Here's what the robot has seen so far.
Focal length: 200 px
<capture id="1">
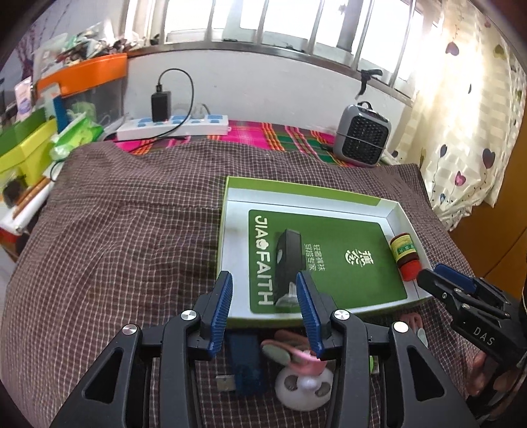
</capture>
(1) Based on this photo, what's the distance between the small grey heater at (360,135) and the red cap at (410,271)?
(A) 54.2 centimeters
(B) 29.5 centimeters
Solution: B
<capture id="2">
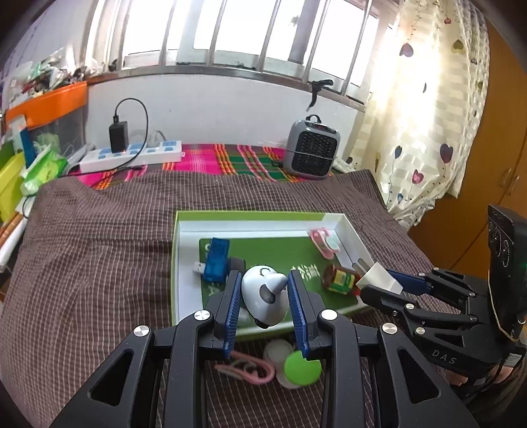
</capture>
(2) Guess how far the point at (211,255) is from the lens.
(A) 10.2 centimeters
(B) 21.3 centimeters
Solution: B
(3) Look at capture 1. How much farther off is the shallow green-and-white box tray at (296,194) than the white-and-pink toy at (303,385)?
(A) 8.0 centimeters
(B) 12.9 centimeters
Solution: B
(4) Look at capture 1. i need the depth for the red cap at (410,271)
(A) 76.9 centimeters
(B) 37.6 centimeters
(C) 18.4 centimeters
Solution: C
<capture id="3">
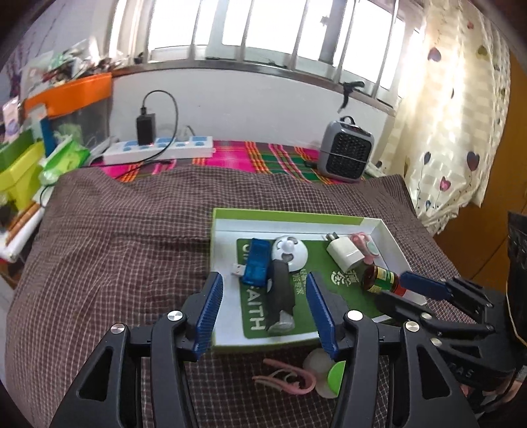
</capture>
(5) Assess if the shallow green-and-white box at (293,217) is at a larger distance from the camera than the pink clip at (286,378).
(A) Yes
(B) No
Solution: A
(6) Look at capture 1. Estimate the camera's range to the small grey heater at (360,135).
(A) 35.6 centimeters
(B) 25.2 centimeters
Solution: A
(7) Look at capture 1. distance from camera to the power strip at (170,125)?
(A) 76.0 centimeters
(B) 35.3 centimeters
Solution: B
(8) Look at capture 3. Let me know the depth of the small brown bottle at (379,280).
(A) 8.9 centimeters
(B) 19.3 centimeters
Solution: B
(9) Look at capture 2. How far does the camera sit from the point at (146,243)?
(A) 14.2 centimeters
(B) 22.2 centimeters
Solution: B
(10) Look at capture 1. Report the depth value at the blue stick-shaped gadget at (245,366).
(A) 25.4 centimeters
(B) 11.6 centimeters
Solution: B
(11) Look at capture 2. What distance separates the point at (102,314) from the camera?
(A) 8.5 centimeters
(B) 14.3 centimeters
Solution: B
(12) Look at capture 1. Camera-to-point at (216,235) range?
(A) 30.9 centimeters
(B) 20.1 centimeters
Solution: B
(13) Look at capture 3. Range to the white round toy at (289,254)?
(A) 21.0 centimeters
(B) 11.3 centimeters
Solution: A
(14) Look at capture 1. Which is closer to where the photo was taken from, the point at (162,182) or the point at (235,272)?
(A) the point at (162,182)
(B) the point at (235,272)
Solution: B
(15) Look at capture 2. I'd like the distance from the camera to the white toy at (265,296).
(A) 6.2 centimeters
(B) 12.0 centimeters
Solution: B
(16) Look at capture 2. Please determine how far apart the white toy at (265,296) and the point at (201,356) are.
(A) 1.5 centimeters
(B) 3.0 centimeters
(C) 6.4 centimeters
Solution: C
